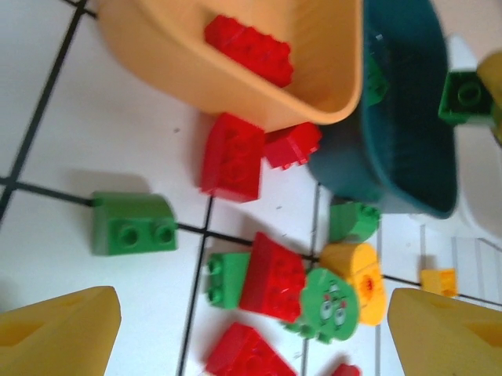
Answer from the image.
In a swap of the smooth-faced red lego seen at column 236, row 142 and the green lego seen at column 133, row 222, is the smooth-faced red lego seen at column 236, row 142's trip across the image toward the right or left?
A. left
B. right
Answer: A
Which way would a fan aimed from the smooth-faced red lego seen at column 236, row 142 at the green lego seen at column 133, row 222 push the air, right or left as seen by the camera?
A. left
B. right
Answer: A
